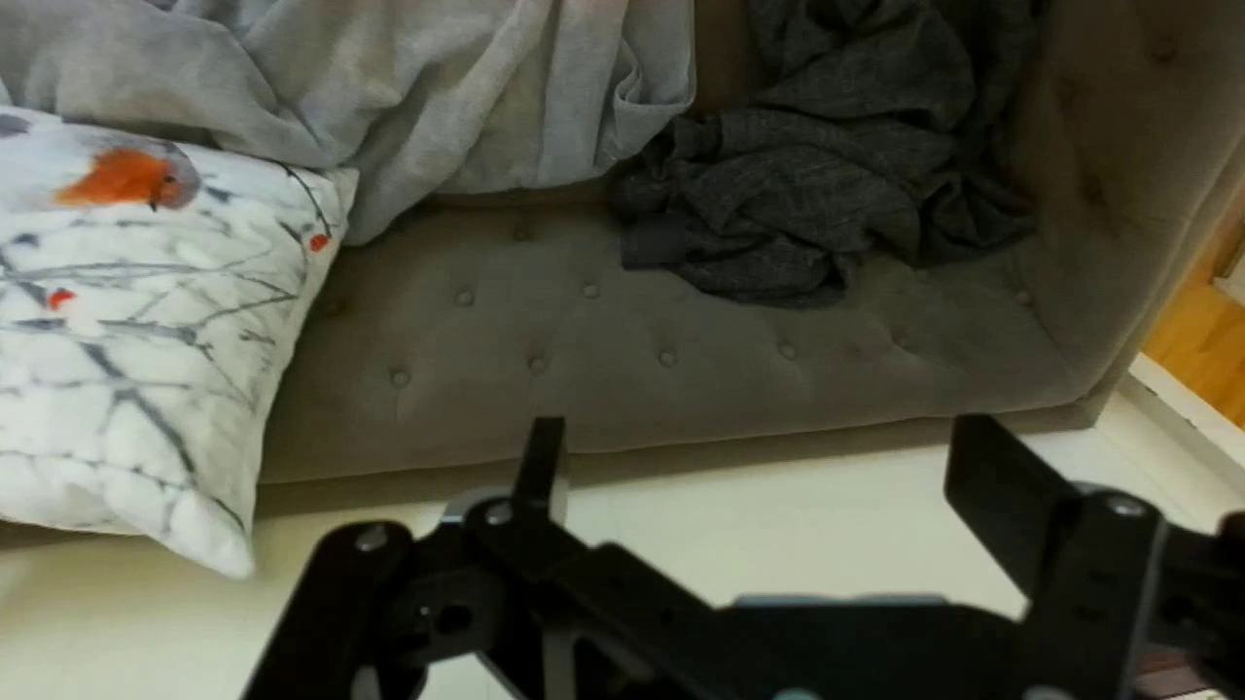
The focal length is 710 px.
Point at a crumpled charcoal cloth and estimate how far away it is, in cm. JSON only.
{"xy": [827, 186], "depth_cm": 88.3}
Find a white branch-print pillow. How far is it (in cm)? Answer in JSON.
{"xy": [145, 360], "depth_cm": 60.9}
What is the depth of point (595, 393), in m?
0.875
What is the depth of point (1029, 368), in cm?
99.3
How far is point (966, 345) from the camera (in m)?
0.990
